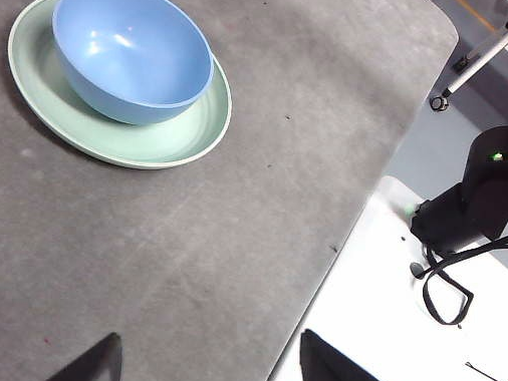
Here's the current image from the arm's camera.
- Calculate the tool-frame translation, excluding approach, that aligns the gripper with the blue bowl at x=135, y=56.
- 76 mm to the left, 78 mm up
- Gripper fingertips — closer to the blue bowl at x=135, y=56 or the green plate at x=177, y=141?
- the green plate
